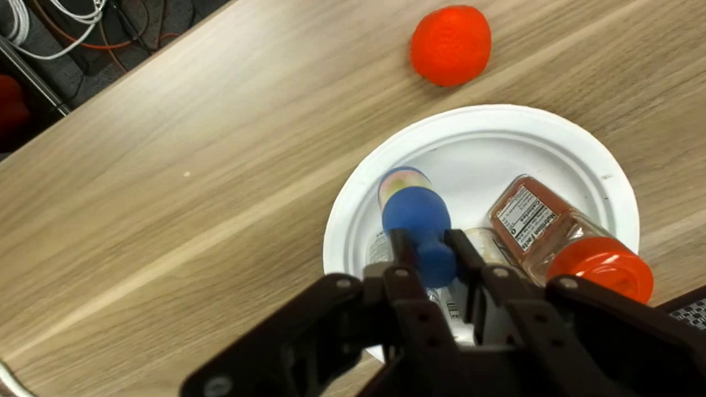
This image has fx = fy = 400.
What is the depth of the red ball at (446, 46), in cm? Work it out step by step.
Actual size: about 4.4 cm
Endpoints: (411, 46), (490, 46)
Size in pixels = 490 - 411 = 79 px
Depth = focal length * actual size / size in pixels = 400 * 4.4 / 79 = 22.3 cm
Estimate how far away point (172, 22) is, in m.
1.26
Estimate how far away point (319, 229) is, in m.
0.30
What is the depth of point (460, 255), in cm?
14.6
